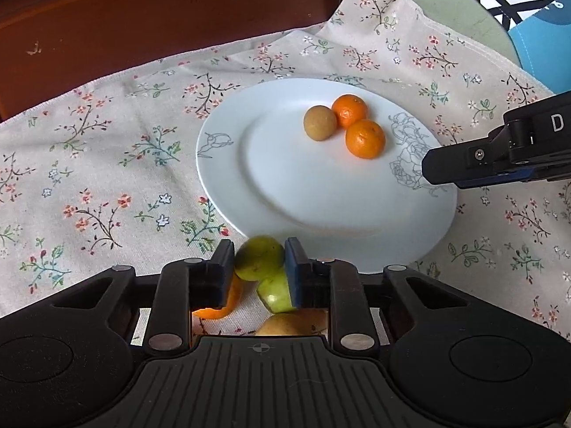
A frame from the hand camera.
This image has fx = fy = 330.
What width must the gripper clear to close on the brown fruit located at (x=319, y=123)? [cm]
2.8 centimeters
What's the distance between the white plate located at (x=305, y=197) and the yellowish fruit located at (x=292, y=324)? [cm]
9.4 centimeters
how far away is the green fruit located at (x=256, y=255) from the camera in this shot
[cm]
14.8 centimeters
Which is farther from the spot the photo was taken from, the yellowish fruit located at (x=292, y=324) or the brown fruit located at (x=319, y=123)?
the brown fruit
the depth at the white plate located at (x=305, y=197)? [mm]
224 millimeters
